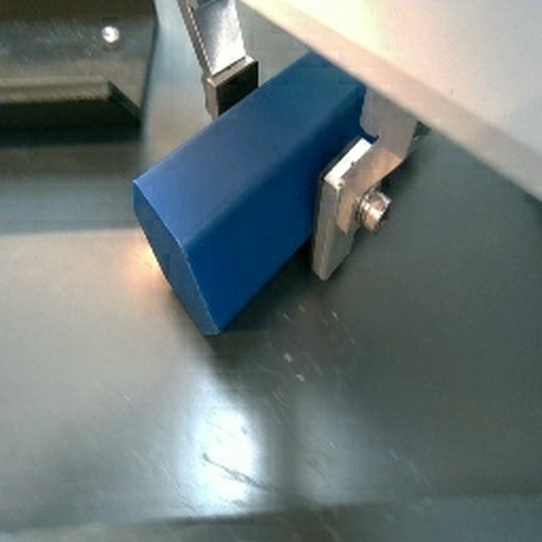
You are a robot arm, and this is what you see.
Checking: how far is the spot at pixel (183, 261) from my camera right now?
[A] 108 millimeters [B] 57 millimeters
A
Which of these two is further from the camera: the spot at pixel (244, 369), the spot at pixel (280, 68)?
[A] the spot at pixel (244, 369) [B] the spot at pixel (280, 68)
B
does the spot at pixel (477, 130) sit further than 120 millimeters away from the lens
[A] Yes [B] No
B
100 millimeters — is the spot at pixel (276, 322) closer than that to the camera?
[A] No [B] Yes
A
Report the point-to-point distance between the spot at pixel (280, 68) and the spot at pixel (272, 483).
[A] 95 millimeters [B] 175 millimeters
B
How far from the camera would you say the spot at pixel (513, 373) is?
[A] 980 millimeters [B] 496 millimeters [C] 251 millimeters [D] 127 millimeters
D
